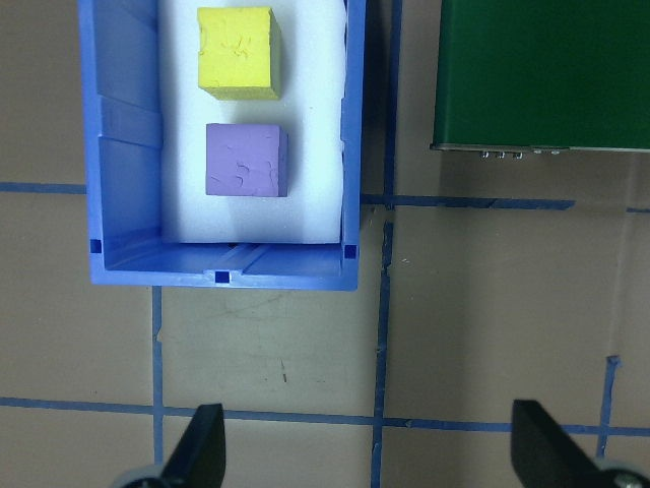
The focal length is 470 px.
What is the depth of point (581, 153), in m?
0.461
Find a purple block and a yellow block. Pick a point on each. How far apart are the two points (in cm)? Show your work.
Purple block: pixel (245, 159), depth ≈ 38.5 cm
Yellow block: pixel (239, 52), depth ≈ 37.4 cm
Difference in the image plane ≈ 8.3 cm
Depth difference = 38.5 - 37.4 = 1.1 cm
Total distance = sqrt(difference in the image plane^2 + depth difference^2) = sqrt(8.3^2 + 1.1^2) = 8.4 cm
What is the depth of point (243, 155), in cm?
38.4
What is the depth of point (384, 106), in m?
0.464
